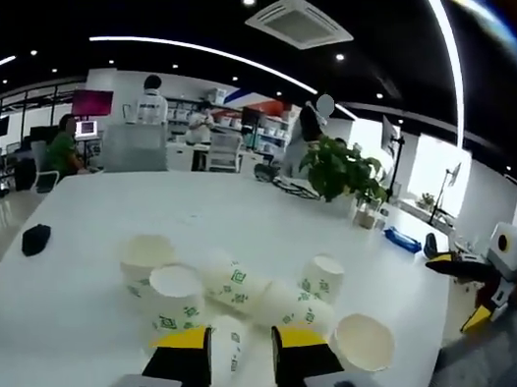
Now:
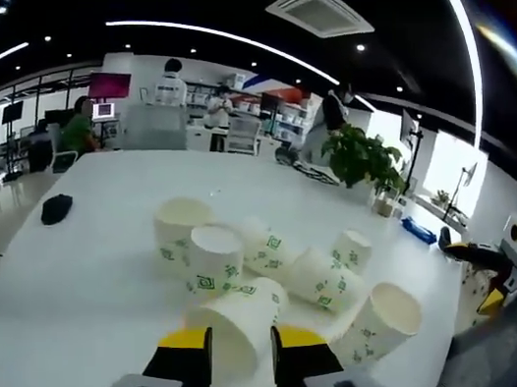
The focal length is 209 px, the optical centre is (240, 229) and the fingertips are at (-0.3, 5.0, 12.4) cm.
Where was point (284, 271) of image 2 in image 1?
[251, 304]
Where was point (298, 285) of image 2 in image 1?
[265, 318]
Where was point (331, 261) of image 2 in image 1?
[298, 293]
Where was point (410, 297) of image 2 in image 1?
[382, 326]
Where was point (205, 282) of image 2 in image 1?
[167, 322]
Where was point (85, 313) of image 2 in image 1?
[63, 345]
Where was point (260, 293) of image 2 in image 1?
[218, 333]
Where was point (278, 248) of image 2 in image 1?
[243, 281]
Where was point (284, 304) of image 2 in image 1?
[245, 343]
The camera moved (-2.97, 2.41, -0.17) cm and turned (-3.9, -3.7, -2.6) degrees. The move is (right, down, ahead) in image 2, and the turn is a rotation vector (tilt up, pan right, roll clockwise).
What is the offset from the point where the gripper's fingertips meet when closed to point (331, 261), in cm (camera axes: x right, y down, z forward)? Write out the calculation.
Match in image 1: (298, 293)
Lens distortion: too large to triangulate
Depth ≈ 23.2 cm
Right of the camera ≈ 11.0 cm
Down from the camera ≈ 3.9 cm
Offset = (right, down, depth) − fingertips = (11.0, 3.9, 23.2) − (-0.3, 5.0, 12.4) = (11.3, -1.1, 10.8) cm
Is that point where the fingertips would close? no
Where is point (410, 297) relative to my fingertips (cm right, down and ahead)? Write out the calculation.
Match in image 1: (382, 326)
Lens distortion: too large to triangulate
Depth ≈ 16.0 cm
Right of the camera ≈ 18.4 cm
Down from the camera ≈ 7.3 cm
Offset = (right, down, depth) − fingertips = (18.4, 7.3, 16.0) − (-0.3, 5.0, 12.4) = (18.7, 2.3, 3.6) cm
Is that point where the fingertips would close? no
